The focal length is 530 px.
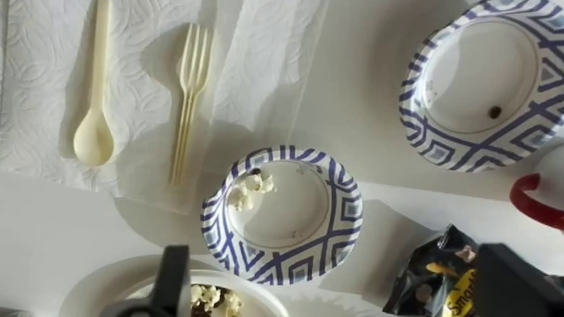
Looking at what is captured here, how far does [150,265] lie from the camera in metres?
0.54

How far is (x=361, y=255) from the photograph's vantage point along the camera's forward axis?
0.56m

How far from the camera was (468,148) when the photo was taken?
497 mm

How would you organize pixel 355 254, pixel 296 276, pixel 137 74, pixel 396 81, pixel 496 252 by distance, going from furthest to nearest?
1. pixel 355 254
2. pixel 296 276
3. pixel 396 81
4. pixel 137 74
5. pixel 496 252

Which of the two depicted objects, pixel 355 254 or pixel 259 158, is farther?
pixel 355 254

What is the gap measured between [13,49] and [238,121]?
19.7 centimetres

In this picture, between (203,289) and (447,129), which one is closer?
(447,129)

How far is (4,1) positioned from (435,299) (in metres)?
0.48

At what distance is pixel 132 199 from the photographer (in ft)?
1.65

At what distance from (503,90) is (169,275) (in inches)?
17.02

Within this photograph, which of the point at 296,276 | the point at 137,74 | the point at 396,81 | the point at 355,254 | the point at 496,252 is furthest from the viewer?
the point at 355,254

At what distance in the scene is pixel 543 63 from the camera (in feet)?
1.56

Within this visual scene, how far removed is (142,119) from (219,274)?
0.17 m

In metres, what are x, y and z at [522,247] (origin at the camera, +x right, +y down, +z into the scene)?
(0.250, 0.095, 0.576)

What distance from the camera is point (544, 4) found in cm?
43.2

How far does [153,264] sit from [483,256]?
43.4 centimetres

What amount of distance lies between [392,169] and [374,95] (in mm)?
78

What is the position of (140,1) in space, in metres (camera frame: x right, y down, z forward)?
(-0.114, -0.125, 0.426)

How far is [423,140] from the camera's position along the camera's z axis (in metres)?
0.48

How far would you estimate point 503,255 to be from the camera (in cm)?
14.9

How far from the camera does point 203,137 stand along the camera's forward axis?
481 mm

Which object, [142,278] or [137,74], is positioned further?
[142,278]

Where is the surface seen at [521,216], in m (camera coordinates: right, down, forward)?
(0.240, 0.060, 0.558)
